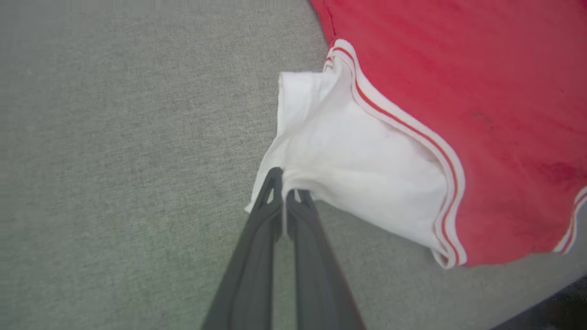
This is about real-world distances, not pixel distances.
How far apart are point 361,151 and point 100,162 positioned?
6.17 inches

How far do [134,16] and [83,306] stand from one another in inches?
8.30

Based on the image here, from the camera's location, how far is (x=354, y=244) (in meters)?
0.13

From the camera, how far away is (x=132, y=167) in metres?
0.13

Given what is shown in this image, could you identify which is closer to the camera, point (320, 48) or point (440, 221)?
point (440, 221)

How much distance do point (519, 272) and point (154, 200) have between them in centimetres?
22.3

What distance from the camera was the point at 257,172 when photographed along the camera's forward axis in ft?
0.44

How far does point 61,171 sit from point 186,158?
0.08 metres

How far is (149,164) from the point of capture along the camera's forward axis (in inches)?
5.27

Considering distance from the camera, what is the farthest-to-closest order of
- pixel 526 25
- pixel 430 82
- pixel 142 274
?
pixel 526 25 > pixel 430 82 > pixel 142 274

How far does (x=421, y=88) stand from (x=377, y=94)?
37 millimetres

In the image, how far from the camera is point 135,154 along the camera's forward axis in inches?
5.34

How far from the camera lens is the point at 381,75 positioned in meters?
0.16

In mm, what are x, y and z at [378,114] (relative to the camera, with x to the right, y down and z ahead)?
(54, -26, 141)

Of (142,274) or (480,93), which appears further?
(480,93)

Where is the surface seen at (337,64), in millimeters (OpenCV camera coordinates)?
(30, -60, 147)

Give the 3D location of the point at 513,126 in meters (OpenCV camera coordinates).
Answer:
(0.156, -0.021, 0.151)

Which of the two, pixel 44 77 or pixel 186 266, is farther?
pixel 44 77

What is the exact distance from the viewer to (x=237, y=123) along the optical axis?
0.476ft

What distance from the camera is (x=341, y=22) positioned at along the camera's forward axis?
0.571 ft

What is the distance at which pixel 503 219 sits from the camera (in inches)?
5.08

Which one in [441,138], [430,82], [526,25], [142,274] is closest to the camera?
[142,274]

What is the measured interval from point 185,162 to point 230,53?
0.09 meters
